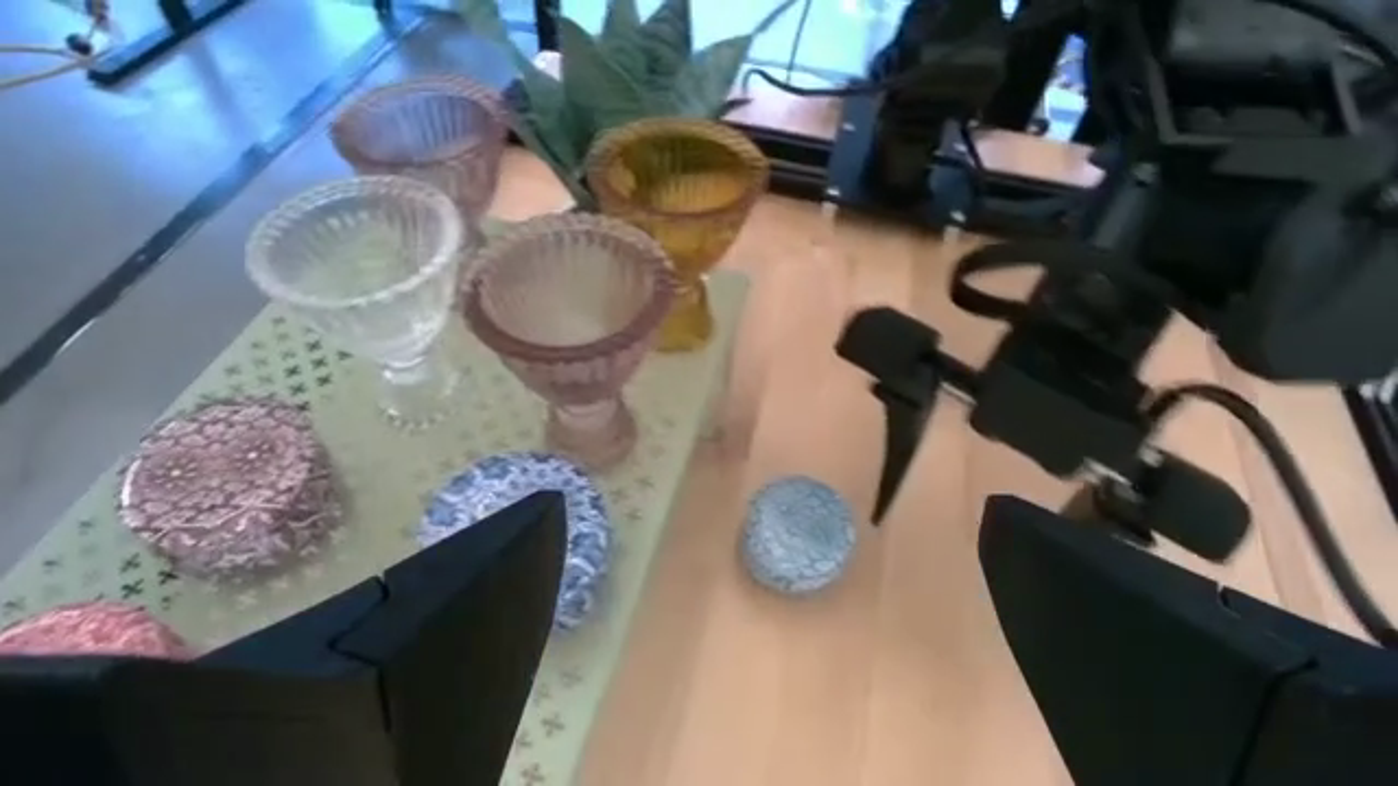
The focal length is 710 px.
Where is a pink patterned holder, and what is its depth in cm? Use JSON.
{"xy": [571, 291], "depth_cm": 24.0}
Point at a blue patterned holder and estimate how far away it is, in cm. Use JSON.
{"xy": [798, 533], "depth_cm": 38.3}
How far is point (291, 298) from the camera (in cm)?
21.5
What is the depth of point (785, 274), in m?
0.57
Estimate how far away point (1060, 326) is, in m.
0.29
